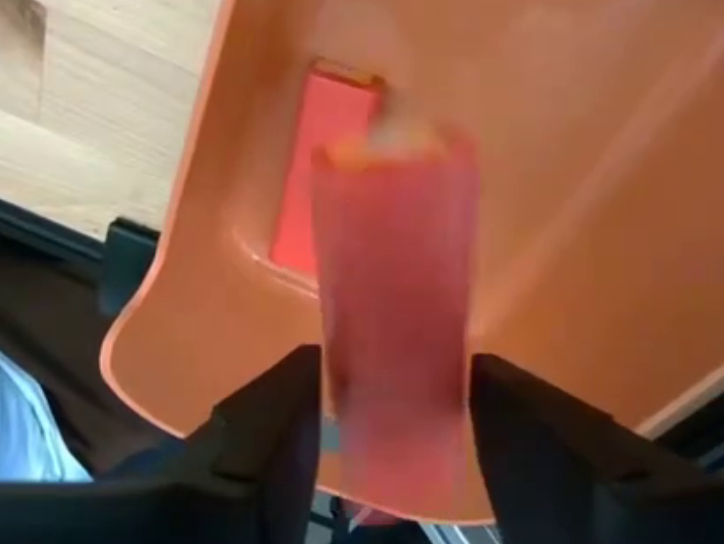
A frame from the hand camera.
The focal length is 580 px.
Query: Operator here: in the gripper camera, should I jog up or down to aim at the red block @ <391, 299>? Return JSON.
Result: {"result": "up"}
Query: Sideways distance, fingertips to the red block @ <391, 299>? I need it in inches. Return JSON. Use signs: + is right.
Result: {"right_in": -0.1}
